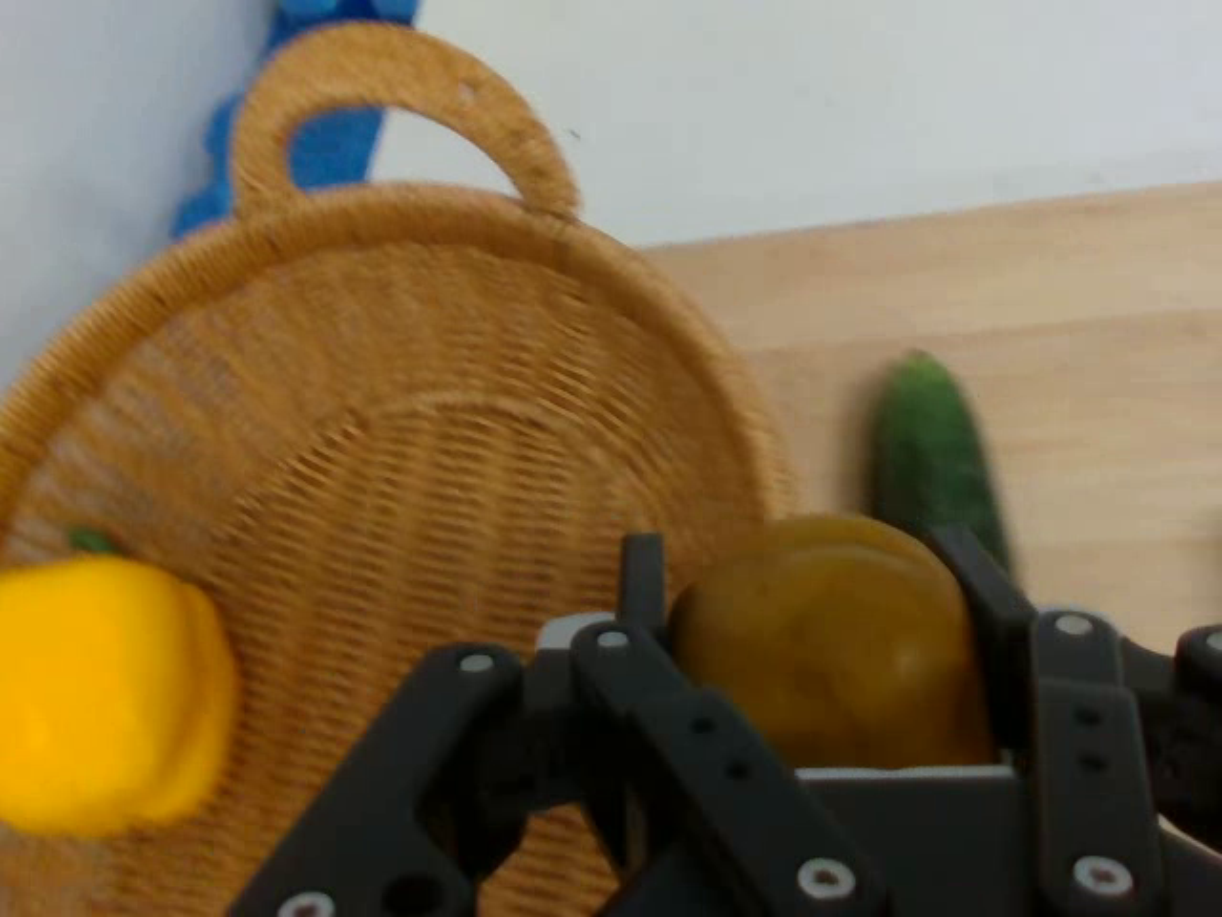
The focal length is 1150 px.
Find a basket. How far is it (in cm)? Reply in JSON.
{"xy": [384, 402], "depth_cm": 39.5}
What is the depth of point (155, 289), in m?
0.35
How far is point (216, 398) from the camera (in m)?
0.39
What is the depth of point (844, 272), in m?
0.38
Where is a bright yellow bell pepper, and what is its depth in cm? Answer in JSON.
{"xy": [105, 696], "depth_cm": 31.3}
